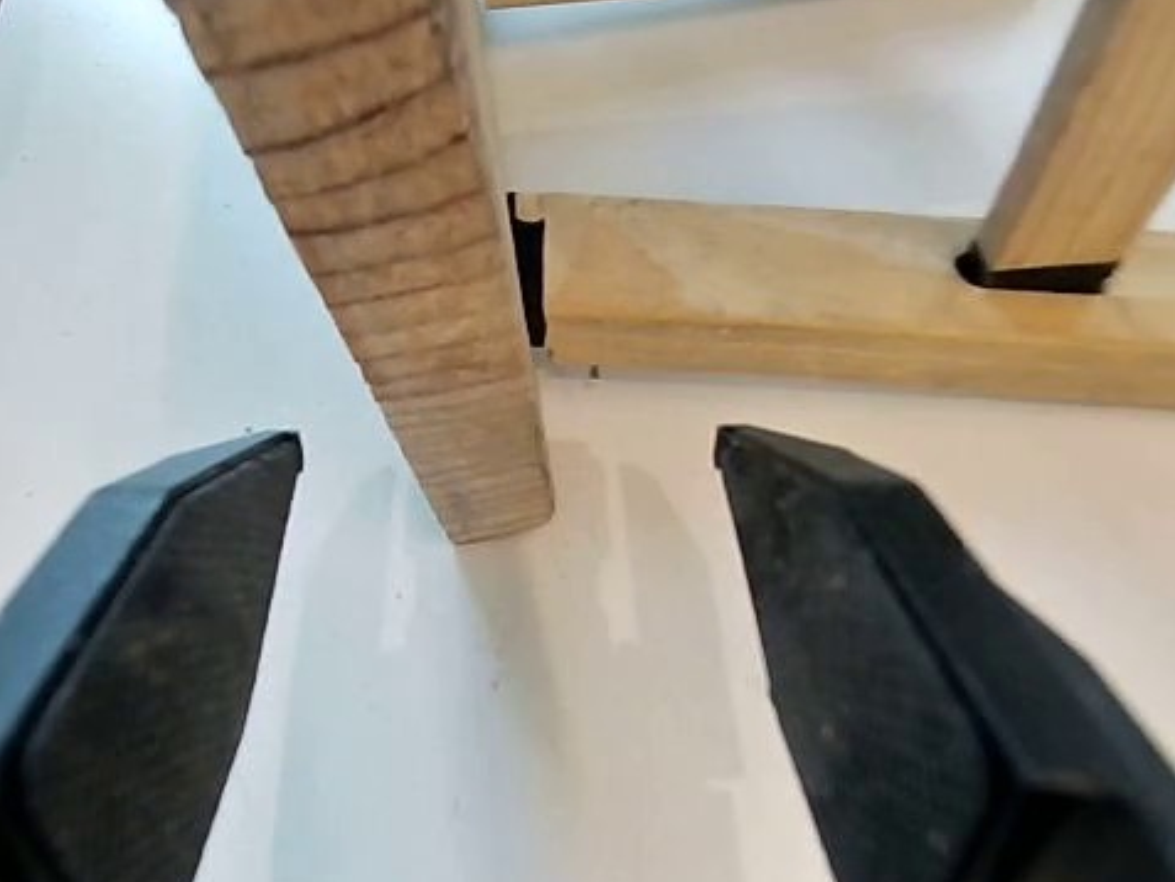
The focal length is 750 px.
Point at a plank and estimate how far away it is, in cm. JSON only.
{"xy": [656, 287], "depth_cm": 14.6}
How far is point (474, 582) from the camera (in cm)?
14.3
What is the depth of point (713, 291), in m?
0.145
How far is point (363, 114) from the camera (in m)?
0.070
